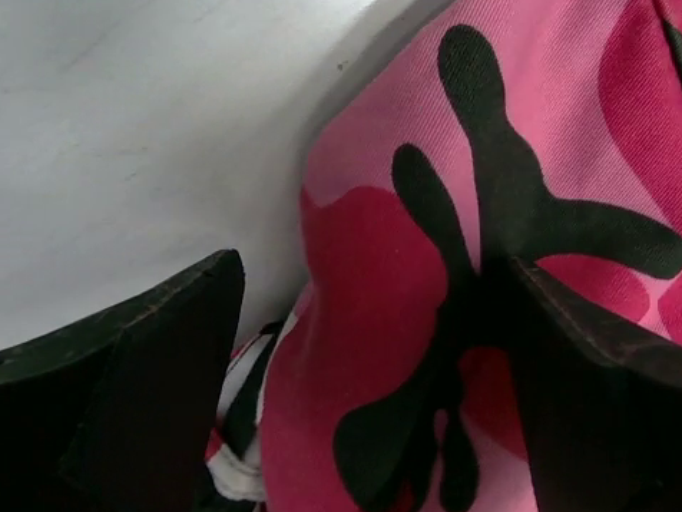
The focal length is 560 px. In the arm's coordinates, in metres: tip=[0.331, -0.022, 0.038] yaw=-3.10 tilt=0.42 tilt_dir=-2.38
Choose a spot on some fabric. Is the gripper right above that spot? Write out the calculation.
Fabric: at (626, 115)
Spot straight below the gripper: (368, 266)
Gap right in the picture ≈ 0.066 m
Gap up in the picture ≈ 0.037 m
Picture right, in the arm's axes = (cos(yaw), sin(yaw)) = (cos(-3.10), sin(-3.10)) = (-0.999, -0.042)
Picture up, in the arm's axes = (-sin(yaw), cos(yaw)) = (0.042, -0.999)
Move = gap right · picture right + gap up · picture up = 0.066 · (-0.999, -0.042) + 0.037 · (0.042, -0.999) = (-0.064, -0.040) m
Goal = tip + move = (0.331, -0.022) + (-0.064, -0.040) = (0.267, -0.062) m
Length of the move = √((-0.064)² + (-0.040)²) = 0.075 m
Lined up (within 0.02 m)? 0.075 ≥ 0.02, so no
